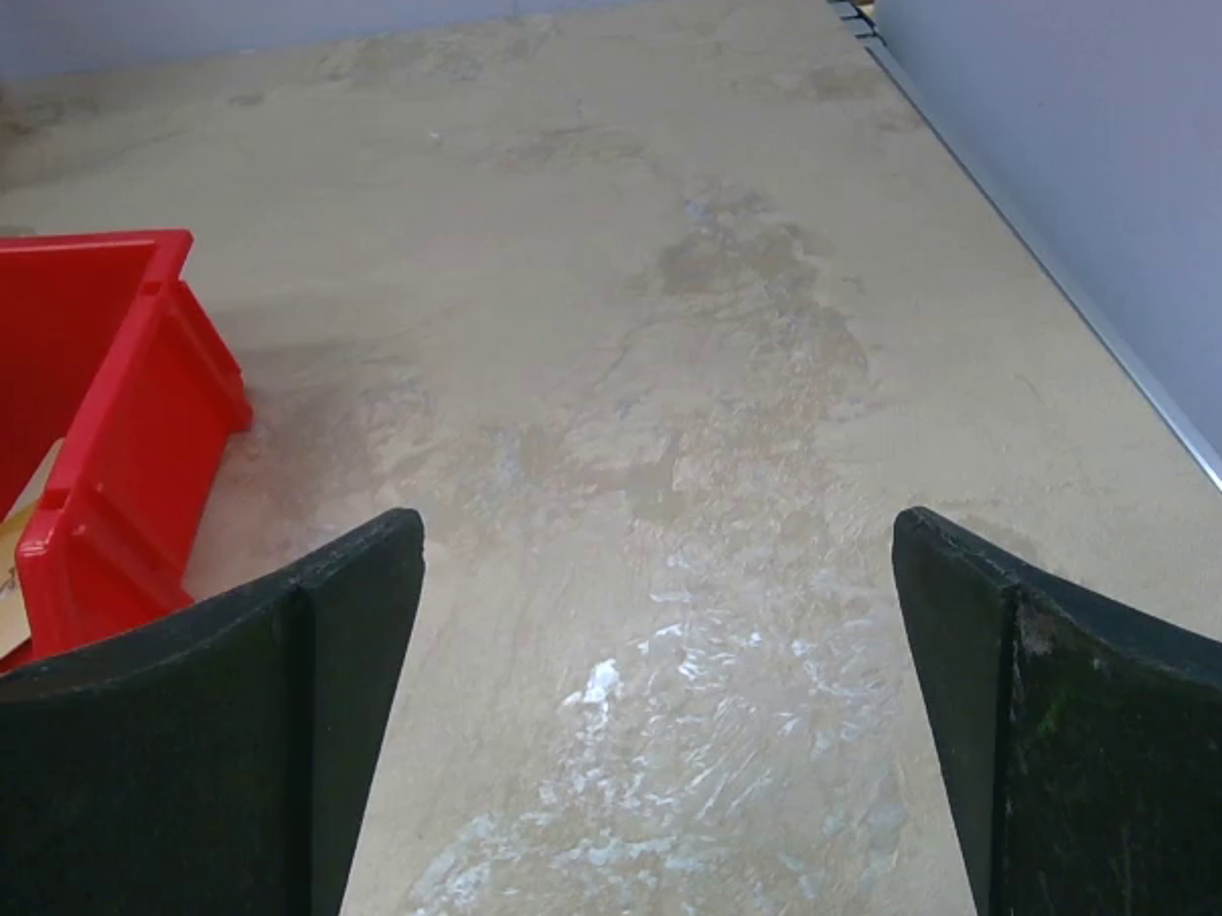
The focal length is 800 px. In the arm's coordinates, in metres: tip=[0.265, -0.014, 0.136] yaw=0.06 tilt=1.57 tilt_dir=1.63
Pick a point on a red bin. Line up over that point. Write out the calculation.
Red bin: pixel (118, 369)
Going straight down, the gripper lands at: (673, 748)
Offset right in the image ≈ -0.173 m
Offset up in the image ≈ 0.092 m
Image right, in the arm's axes = (cos(yaw), sin(yaw)) = (cos(0.06), sin(0.06)) = (0.998, 0.060)
Image up, in the arm's axes = (-sin(yaw), cos(yaw)) = (-0.060, 0.998)
Move = offset right × image right + offset up × image up = -0.173 × (0.998, 0.060) + 0.092 × (-0.060, 0.998) = (-0.178, 0.081) m
New position = tip + move = (0.265, -0.014) + (-0.178, 0.081) = (0.087, 0.067) m
Length of the move = √((-0.178)² + 0.081²) = 0.196 m
Lined up already (within 0.02 m)? 0.196 ≥ 0.02, so no
